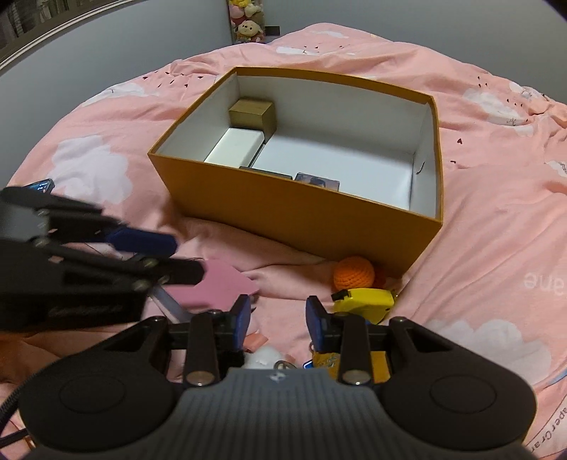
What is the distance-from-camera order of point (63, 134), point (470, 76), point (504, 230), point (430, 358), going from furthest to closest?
point (470, 76) → point (63, 134) → point (504, 230) → point (430, 358)

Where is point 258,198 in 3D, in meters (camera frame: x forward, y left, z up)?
(0.250, 0.018, 0.038)

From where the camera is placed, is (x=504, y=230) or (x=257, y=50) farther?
(x=257, y=50)

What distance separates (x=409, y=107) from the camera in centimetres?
29.9

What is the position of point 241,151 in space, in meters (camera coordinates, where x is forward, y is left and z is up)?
(0.363, 0.052, 0.123)

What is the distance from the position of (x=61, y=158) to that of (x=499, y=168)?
23.91 inches

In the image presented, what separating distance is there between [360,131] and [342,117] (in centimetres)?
3.5

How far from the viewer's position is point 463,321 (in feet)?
0.569

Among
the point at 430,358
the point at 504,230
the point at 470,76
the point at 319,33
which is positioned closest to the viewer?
the point at 430,358

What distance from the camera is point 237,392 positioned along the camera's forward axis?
1.98 inches

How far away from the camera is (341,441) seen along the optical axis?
3.7cm

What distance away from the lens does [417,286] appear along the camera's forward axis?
9.36 inches

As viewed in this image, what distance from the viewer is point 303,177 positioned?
335mm

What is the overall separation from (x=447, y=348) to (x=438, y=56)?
0.727m

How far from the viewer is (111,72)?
1.010 meters

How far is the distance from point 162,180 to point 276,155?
17.1cm

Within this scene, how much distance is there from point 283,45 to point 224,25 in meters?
1.416

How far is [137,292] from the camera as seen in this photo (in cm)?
10.3

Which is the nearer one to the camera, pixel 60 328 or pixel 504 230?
pixel 60 328

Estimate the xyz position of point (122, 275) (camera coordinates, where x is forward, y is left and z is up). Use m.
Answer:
(0.106, 0.071, -0.017)

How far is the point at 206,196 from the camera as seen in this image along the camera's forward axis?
0.930ft

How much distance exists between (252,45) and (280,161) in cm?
46.4

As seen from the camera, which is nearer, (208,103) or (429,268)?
(429,268)
